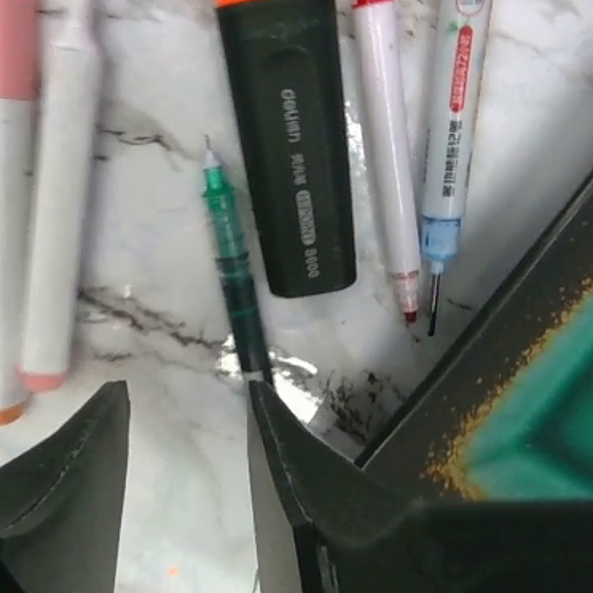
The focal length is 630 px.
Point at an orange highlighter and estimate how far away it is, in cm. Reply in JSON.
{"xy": [278, 7], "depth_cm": 13.7}
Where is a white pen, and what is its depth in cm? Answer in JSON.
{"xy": [72, 70], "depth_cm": 15.5}
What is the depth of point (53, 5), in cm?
15.3
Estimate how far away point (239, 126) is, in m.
0.153
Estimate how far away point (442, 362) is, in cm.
16.1
